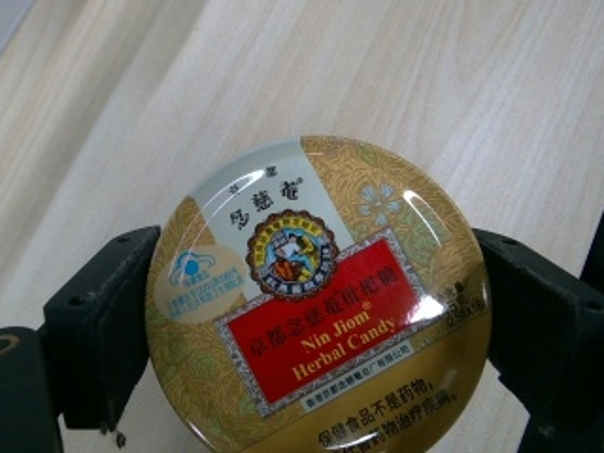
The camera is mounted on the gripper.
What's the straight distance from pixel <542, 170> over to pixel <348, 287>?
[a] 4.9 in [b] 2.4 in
a
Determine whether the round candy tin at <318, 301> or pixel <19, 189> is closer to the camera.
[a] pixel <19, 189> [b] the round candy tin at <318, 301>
b
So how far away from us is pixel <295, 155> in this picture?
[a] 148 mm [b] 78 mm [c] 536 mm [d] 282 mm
b
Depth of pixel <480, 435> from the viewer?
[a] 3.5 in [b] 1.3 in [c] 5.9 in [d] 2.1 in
c
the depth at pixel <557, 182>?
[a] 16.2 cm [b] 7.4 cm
a
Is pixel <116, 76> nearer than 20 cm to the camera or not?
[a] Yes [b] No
a
